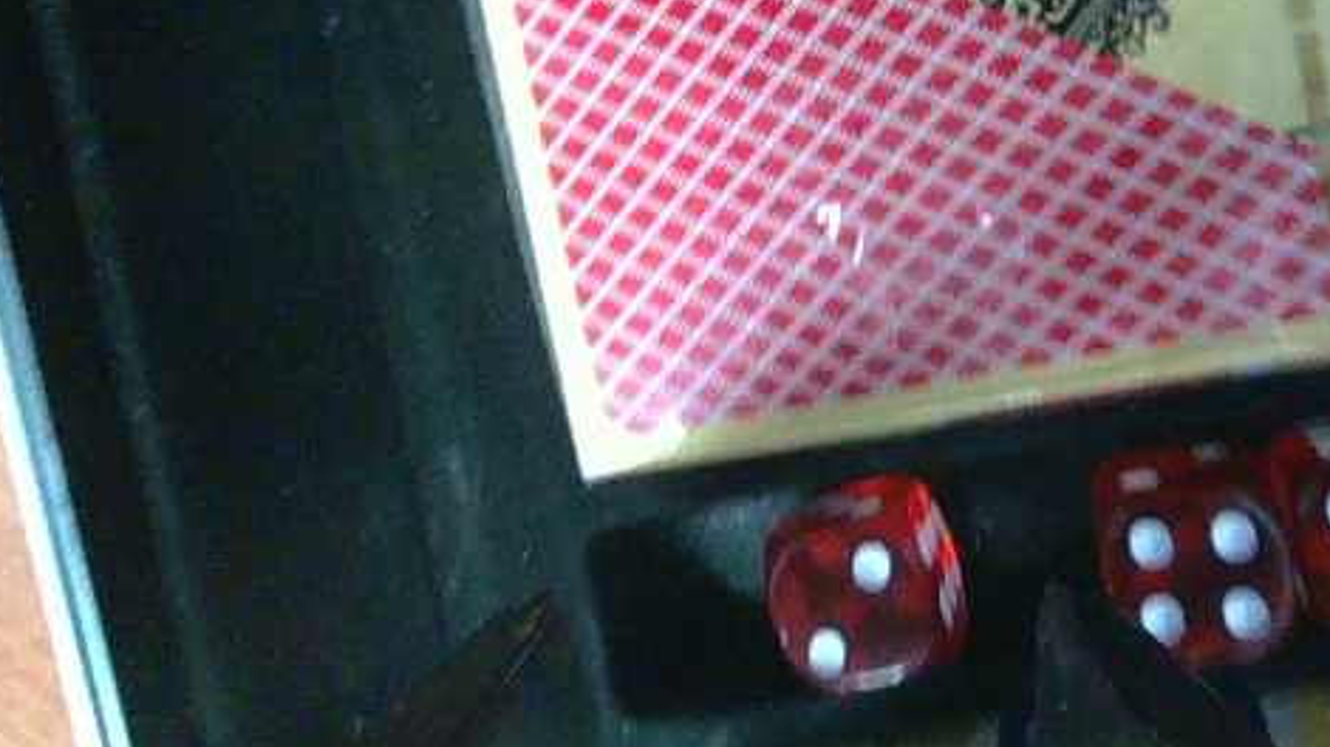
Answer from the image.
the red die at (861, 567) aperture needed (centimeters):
1.9
